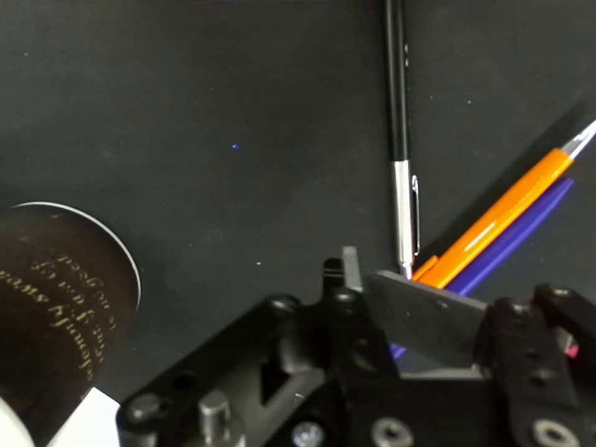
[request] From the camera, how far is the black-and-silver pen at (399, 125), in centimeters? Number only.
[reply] 17.9
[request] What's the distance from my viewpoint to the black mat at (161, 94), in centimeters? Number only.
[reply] 17.8
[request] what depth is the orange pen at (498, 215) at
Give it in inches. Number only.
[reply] 7.5
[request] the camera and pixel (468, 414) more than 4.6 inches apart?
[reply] no
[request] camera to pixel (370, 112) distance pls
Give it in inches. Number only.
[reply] 7.1
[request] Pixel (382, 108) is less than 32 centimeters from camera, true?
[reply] yes
